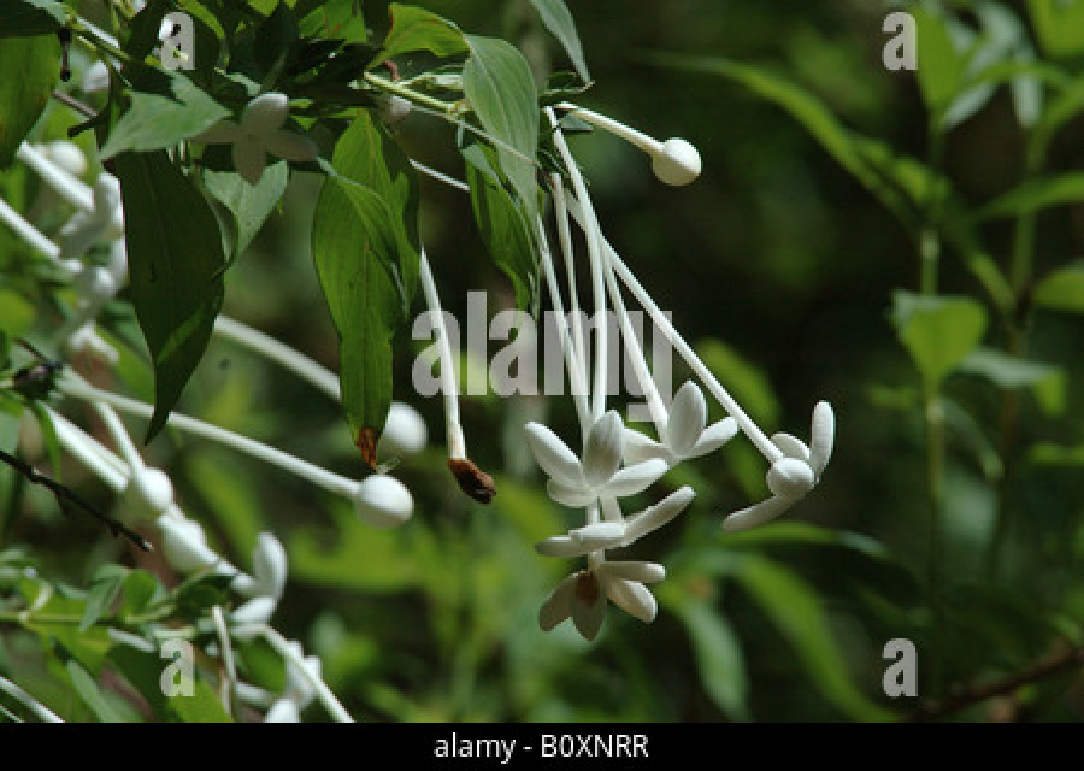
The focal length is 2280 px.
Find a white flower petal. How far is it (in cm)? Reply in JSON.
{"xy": [822, 437], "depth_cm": 45.6}
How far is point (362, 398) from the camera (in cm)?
44.6
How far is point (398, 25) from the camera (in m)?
0.441
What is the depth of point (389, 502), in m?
0.522
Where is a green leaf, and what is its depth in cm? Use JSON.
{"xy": [367, 268], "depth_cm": 44.7}
